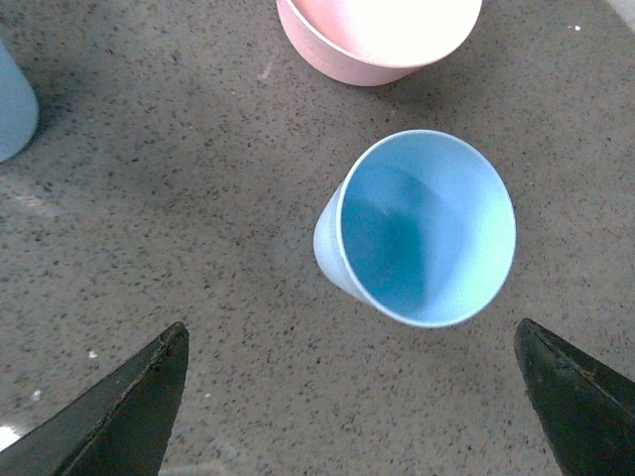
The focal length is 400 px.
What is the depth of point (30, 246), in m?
0.187
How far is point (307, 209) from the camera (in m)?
0.226
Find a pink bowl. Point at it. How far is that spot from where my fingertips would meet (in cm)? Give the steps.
Where the fingertips would meet: pixel (348, 331), depth ≈ 10.0 cm
Pink bowl: pixel (362, 42), depth ≈ 24.3 cm
Ahead = object depth - fingertip depth = 24.3 - 10.0 = 14.3 cm
Right of the fingertips ≈ 2.0 cm
Down from the fingertips ≈ -14.7 cm
Straight-line distance = √(ahead² + right² + down²) = √(14.3² + 2.0² + (-14.7)²) = 20.6 cm
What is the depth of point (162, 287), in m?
0.201
